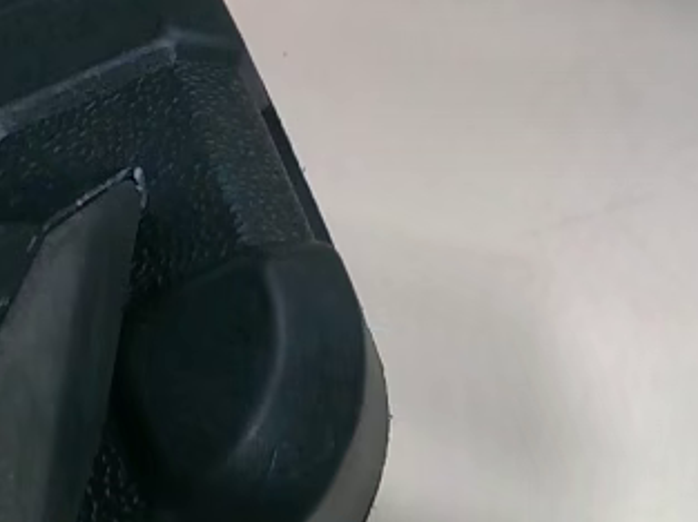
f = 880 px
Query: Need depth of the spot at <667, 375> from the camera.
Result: It's about 156 millimeters away.
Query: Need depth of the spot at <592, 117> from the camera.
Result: It's about 177 millimeters away.
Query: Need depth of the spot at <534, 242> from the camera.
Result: It's about 167 millimeters away.
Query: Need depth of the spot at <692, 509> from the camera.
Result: It's about 147 millimeters away.
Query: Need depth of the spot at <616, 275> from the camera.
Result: It's about 164 millimeters away.
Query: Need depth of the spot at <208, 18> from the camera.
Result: It's about 119 millimeters away.
